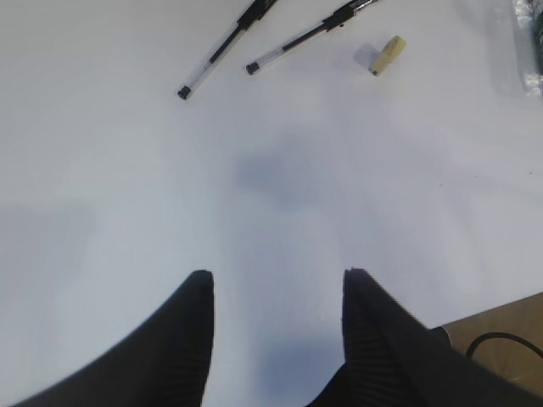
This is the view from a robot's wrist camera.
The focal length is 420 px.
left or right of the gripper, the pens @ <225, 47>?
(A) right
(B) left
B
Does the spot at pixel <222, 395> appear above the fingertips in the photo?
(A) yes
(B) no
B
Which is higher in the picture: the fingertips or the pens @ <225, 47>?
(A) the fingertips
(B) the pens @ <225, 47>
B
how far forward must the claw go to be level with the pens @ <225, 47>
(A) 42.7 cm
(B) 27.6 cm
B
